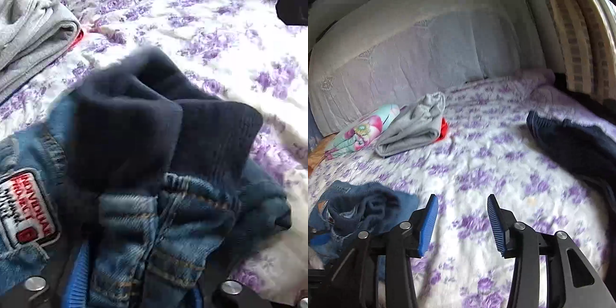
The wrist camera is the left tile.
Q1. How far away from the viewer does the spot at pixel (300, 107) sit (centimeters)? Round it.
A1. 18 centimeters.

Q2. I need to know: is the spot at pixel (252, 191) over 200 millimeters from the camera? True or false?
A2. False.

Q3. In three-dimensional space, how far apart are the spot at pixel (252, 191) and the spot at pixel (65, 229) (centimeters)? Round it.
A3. 9 centimeters.

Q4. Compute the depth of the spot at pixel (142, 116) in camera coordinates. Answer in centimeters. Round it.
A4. 9 centimeters.

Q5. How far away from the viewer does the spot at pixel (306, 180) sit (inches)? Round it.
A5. 6 inches.

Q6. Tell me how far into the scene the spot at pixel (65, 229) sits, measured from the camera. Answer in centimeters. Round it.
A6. 11 centimeters.

